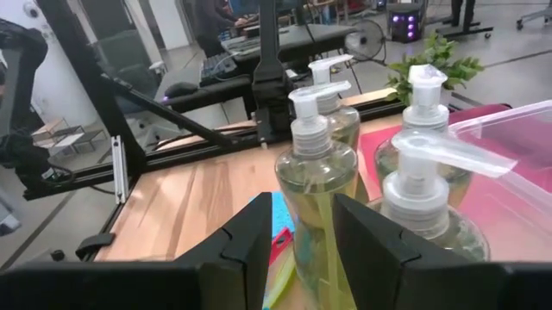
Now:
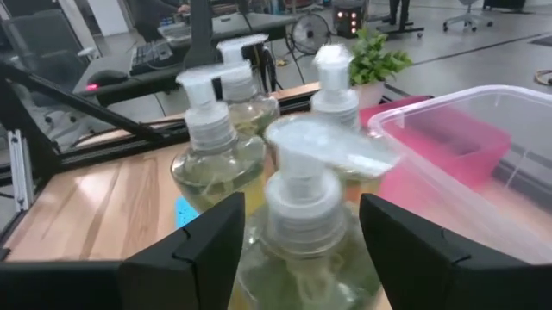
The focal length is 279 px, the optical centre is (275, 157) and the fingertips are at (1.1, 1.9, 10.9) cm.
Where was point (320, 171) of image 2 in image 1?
[433, 174]
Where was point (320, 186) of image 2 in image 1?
[433, 186]
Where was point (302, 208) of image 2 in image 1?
[417, 202]
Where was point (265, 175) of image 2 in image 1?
[356, 180]
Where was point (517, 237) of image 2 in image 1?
out of view
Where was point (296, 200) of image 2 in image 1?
[412, 195]
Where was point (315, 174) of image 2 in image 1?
[429, 176]
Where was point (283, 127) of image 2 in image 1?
[404, 138]
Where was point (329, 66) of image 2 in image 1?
[422, 85]
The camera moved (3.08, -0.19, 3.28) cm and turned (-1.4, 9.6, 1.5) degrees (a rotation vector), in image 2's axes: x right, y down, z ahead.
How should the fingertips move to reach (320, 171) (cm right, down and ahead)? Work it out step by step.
In image 1: (433, 174)
Lens distortion: small
Without the rotation = (433, 174) rotated by (1.4, -9.6, -1.5) degrees = (376, 163)
Parallax in x = 376 − 320 = 56 px
Pixels from centre = 376 − 275 = 101 px
Depth = (focal length × move right − pixels from centre × move ahead) / parallax = (279 × 3.08 − 101 × 3.28) / 56 = (859.32 − 331.28) / 56 = 528.04 / 56 = 9.4 cm
Right of the camera = (x − centre x) × depth / focal length = (320 − 275) × 9.4 / 279 = 1.5 cm
Down from the camera = (y − centre y) × depth / focal length = (171 − 157) × 9.4 / 279 = 0.5 cm
Offset = (right, down, depth) − fingertips = (1.5, 0.5, 9.4) − (1.1, 1.9, 10.9) = (0.4, -1.4, -1.5) cm
Between the fingers? no
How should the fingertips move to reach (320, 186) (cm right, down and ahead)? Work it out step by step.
In image 1: (433, 186)
Lens distortion: small
Without the rotation = (433, 186) rotated by (1.4, -9.6, -1.5) degrees = (376, 174)
Parallax in x = 376 − 320 = 56 px
Pixels from centre = 376 − 275 = 101 px
Depth = (focal length × move right − pixels from centre × move ahead) / parallax = (279 × 3.08 − 101 × 3.28) / 56 = (859.32 − 331.28) / 56 = 528.04 / 56 = 9.4 cm
Right of the camera = (x − centre x) × depth / focal length = (320 − 275) × 9.4 / 279 = 1.5 cm
Down from the camera = (y − centre y) × depth / focal length = (186 − 157) × 9.4 / 279 = 1.0 cm
Offset = (right, down, depth) − fingertips = (1.5, 1.0, 9.4) − (1.1, 1.9, 10.9) = (0.4, -0.9, -1.5) cm
Between the fingers? maybe
